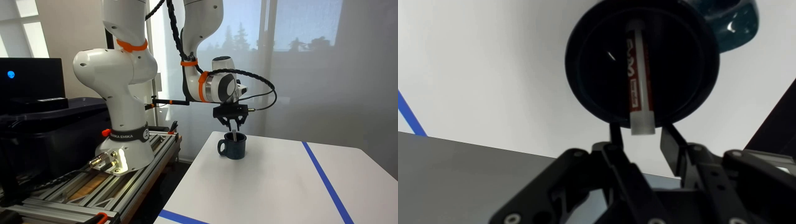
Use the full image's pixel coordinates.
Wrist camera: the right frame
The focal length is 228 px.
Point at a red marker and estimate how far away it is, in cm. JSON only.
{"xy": [641, 71], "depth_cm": 17.1}
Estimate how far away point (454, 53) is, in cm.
27.7
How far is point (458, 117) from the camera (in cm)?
35.1
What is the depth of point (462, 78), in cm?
30.0
